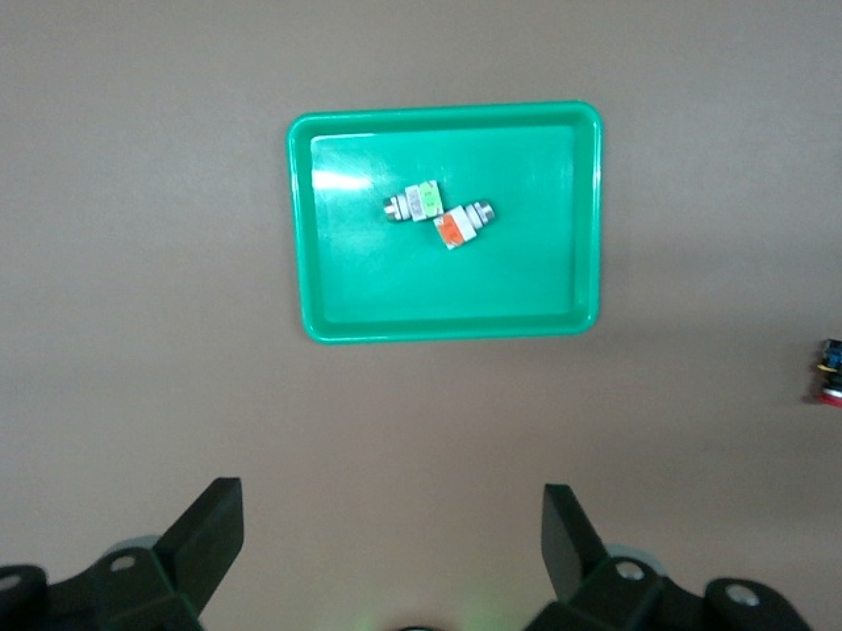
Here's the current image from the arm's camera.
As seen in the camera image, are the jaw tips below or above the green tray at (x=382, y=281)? below
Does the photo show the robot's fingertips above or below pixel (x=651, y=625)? above
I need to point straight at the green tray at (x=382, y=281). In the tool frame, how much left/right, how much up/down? 4.0 cm left and 7.0 cm up
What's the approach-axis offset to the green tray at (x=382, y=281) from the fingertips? approximately 43.8 cm
